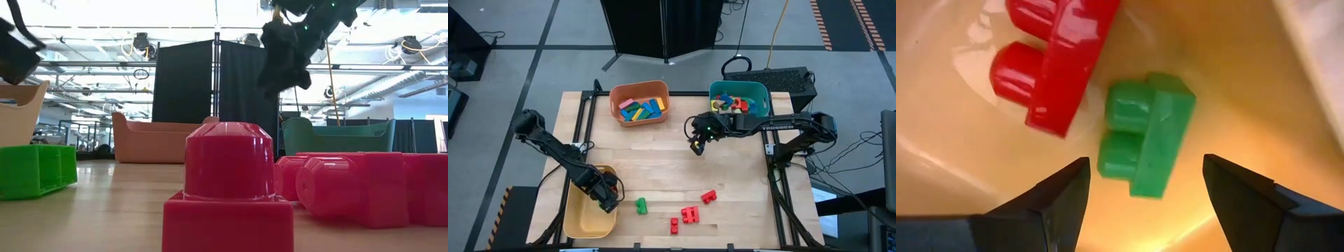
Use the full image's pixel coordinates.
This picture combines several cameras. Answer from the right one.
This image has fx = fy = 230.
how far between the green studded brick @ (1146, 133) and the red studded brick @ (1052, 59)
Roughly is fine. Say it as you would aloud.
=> two inches
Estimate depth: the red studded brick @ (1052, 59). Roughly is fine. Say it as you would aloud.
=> three inches
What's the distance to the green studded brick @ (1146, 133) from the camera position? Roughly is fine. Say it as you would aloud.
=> four inches
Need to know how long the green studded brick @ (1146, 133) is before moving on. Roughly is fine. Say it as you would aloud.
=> three inches
